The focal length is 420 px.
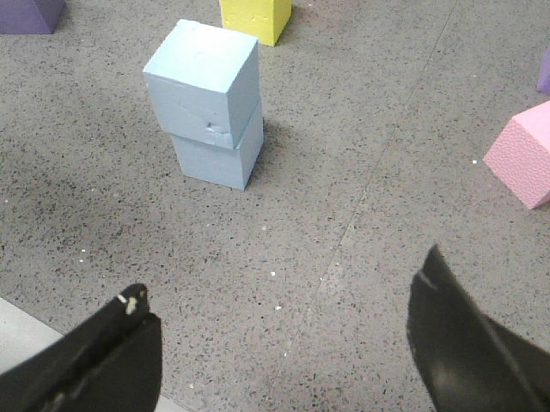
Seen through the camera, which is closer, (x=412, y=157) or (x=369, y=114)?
(x=412, y=157)

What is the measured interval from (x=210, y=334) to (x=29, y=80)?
333 millimetres

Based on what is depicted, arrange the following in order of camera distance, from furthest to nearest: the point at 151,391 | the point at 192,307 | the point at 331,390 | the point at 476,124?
the point at 476,124
the point at 192,307
the point at 331,390
the point at 151,391

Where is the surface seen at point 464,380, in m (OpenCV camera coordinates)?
(0.039, 0.037, 0.086)

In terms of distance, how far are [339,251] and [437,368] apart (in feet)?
0.81

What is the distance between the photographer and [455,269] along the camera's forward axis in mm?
335

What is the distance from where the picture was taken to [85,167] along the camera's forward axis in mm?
386

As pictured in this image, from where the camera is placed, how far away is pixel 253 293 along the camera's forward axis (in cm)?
32.5

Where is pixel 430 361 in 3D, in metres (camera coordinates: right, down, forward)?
(0.038, 0.039, 0.102)

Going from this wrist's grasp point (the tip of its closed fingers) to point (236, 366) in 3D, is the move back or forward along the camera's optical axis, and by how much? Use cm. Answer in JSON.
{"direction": "forward", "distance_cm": 18.1}

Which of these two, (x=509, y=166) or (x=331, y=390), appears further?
(x=509, y=166)

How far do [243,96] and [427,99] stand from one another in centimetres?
22.1

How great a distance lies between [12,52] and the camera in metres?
0.47

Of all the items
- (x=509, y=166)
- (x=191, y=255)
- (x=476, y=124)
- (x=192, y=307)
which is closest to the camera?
(x=192, y=307)

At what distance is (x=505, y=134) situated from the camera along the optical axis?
355 millimetres

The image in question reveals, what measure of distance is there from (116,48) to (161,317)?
311 mm

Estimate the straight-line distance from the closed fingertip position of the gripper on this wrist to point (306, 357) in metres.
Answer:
0.20

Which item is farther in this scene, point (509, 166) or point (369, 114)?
point (369, 114)

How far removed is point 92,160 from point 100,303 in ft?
0.45

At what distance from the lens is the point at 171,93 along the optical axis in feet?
0.95

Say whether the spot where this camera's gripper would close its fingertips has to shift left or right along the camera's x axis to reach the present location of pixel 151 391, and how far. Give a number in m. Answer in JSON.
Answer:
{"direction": "left", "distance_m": 0.035}

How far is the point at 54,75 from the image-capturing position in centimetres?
44.8

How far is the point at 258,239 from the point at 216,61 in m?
0.14

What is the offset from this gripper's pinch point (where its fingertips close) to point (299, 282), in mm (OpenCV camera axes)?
(18, 36, 213)

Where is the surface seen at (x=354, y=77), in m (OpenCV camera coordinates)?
(0.087, -0.125, 0.449)

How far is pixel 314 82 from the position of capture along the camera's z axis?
1.458 ft

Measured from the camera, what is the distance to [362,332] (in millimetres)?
310
